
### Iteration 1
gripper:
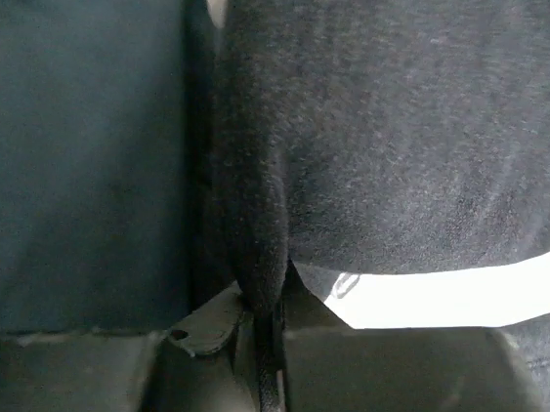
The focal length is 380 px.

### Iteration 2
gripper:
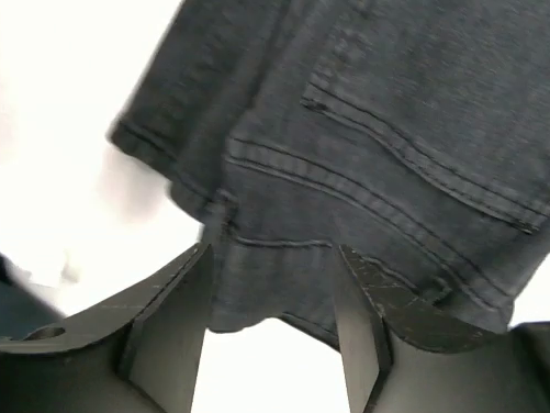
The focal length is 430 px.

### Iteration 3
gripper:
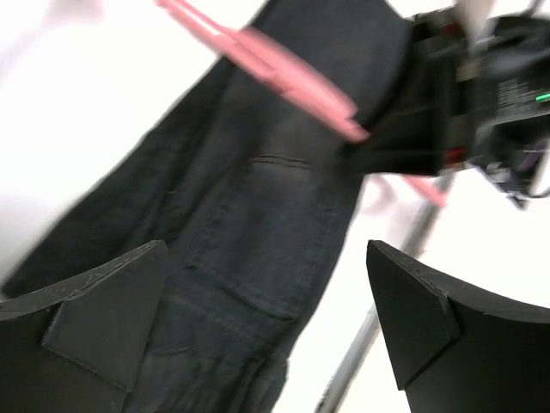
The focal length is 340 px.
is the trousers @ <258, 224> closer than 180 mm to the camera nope
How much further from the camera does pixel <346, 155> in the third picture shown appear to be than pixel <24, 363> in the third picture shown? 227 mm
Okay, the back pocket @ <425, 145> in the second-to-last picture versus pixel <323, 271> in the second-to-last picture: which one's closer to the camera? the back pocket @ <425, 145> in the second-to-last picture
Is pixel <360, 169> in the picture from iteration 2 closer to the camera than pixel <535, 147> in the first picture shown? nope
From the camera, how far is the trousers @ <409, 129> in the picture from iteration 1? 145 mm
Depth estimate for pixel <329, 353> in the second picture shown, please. 277 mm
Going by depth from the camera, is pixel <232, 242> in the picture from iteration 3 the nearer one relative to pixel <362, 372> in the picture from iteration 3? yep
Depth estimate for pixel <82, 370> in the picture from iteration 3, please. 87 mm
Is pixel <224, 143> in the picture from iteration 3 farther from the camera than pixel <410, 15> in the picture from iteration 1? yep
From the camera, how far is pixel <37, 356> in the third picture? 72 mm
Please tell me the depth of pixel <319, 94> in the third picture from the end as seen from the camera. 135 mm
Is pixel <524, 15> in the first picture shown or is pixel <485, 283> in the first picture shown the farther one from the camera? pixel <485, 283> in the first picture shown
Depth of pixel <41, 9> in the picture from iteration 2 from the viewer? 284 mm
